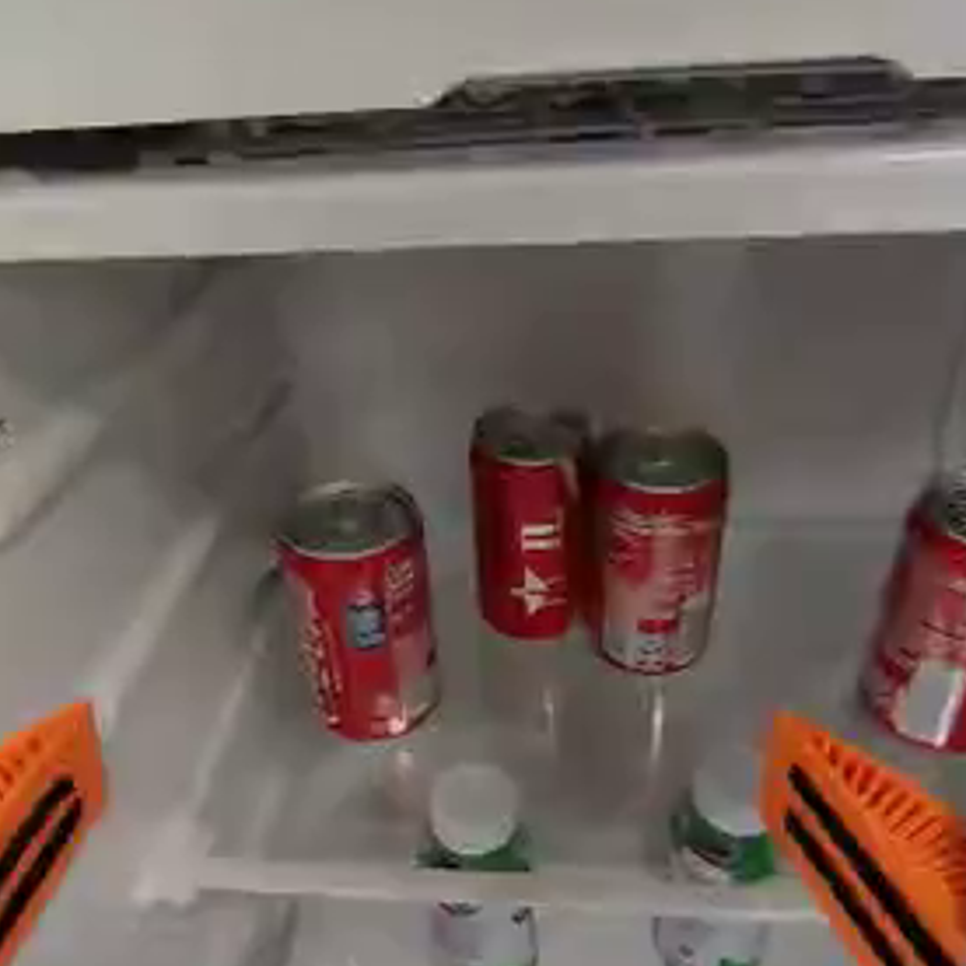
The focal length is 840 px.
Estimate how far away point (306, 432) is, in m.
0.515
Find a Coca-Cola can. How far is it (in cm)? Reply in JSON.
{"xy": [663, 481], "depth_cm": 33.5}
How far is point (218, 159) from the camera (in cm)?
18.2
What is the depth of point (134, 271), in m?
0.310
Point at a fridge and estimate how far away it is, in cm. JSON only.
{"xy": [117, 96], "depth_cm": 15.9}
